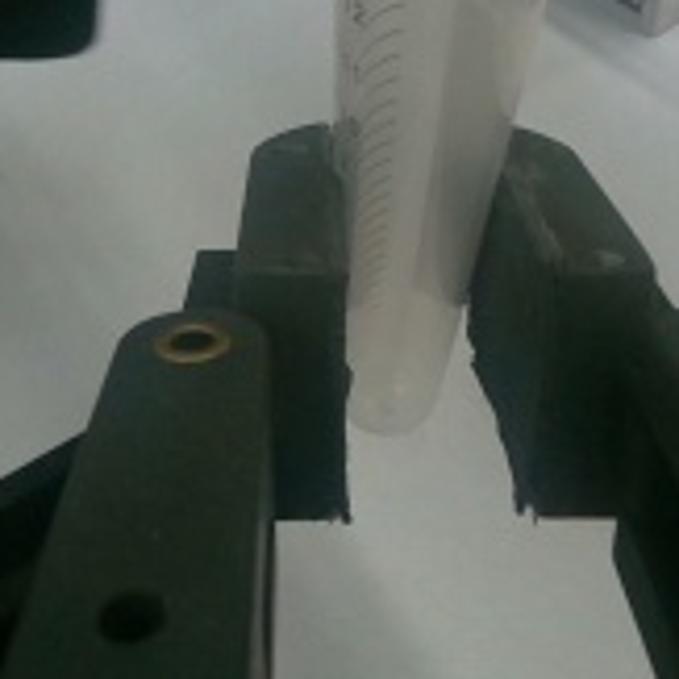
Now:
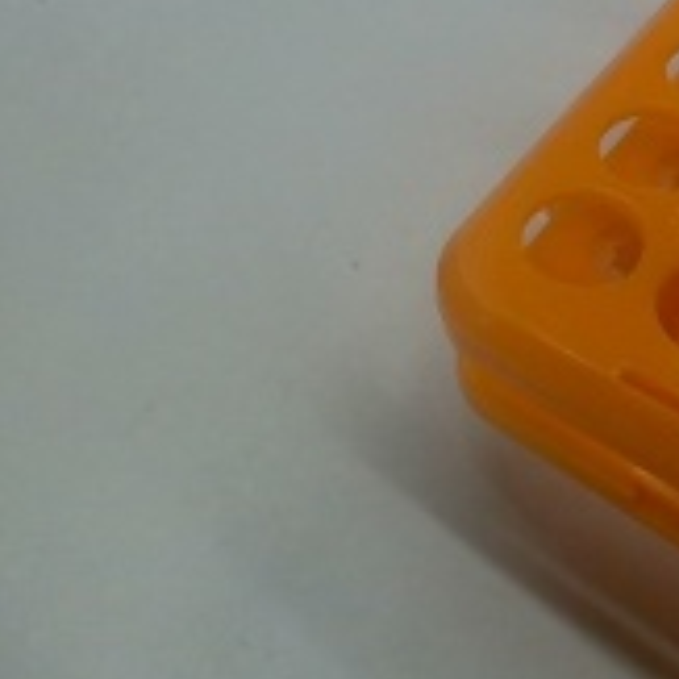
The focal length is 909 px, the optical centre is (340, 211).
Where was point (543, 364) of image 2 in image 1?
out of view
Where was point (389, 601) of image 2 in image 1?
out of view
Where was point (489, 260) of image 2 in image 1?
out of view
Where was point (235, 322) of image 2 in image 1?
out of view
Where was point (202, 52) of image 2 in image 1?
out of view
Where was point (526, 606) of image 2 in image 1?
out of view
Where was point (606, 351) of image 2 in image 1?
out of view
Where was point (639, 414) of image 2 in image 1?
out of view
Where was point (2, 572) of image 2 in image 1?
out of view
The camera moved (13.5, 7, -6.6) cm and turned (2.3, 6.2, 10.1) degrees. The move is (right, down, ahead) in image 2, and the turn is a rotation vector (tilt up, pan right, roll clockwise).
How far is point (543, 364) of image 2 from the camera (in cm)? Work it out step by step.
Same point in image 1: out of view, so can't triangulate
Estimated depth ~ 12.8 cm
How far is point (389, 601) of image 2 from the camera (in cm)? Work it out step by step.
Same point in image 1: out of view, so can't triangulate
Estimated depth ~ 15.3 cm
